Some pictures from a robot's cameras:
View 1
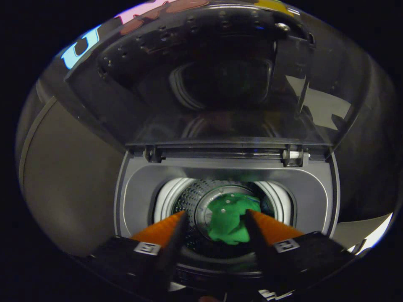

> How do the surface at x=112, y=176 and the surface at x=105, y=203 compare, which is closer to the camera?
the surface at x=105, y=203
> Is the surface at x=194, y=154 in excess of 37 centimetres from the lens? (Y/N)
N
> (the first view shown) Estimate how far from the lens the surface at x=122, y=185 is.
about 25.3 centimetres
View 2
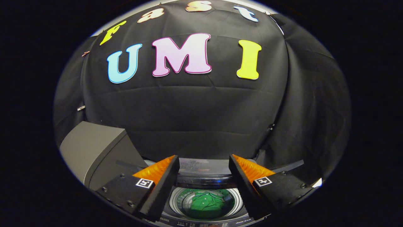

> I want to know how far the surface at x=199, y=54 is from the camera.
about 49.2 centimetres
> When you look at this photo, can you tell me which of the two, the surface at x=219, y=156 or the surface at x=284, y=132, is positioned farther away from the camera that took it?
the surface at x=219, y=156
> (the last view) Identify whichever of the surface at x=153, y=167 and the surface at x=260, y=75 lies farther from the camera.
the surface at x=260, y=75
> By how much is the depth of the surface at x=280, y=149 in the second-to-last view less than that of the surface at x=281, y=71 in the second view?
34.9 centimetres
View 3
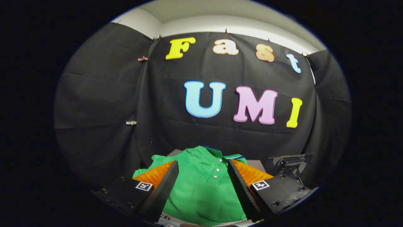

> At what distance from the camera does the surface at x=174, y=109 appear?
about 87.9 centimetres
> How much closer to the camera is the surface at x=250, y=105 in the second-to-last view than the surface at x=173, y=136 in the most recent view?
25.7 centimetres
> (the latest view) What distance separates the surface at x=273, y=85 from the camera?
about 72.9 centimetres
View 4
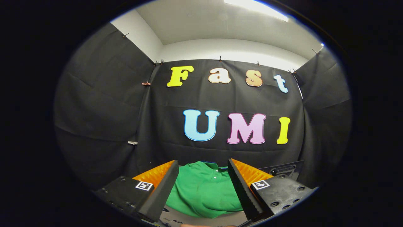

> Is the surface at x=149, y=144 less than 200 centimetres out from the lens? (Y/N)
Y
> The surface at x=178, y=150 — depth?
about 92.0 centimetres
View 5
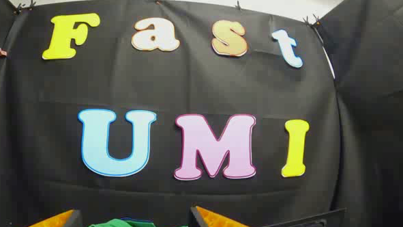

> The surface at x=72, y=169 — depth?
about 80.1 centimetres
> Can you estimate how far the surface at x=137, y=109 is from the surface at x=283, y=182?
about 80.2 centimetres
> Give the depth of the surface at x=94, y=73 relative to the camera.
about 94.4 centimetres
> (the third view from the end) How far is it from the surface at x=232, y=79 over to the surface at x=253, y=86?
about 19.8 centimetres
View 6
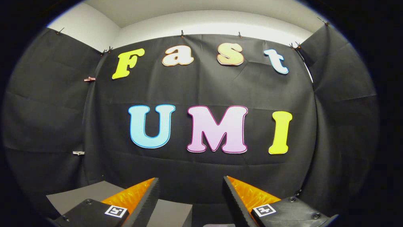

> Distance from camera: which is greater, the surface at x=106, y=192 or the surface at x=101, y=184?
the surface at x=101, y=184
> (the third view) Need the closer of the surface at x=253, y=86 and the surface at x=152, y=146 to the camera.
the surface at x=253, y=86
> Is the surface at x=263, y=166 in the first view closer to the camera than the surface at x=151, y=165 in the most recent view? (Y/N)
Y
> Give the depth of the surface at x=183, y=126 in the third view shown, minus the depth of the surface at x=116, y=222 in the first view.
67.3 centimetres
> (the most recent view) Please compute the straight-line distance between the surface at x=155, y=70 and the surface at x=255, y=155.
about 97.5 centimetres
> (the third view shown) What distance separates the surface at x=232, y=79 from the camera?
about 78.5 centimetres
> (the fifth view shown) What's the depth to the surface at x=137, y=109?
about 94.3 centimetres
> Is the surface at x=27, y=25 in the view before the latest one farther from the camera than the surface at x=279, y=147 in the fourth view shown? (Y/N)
Y
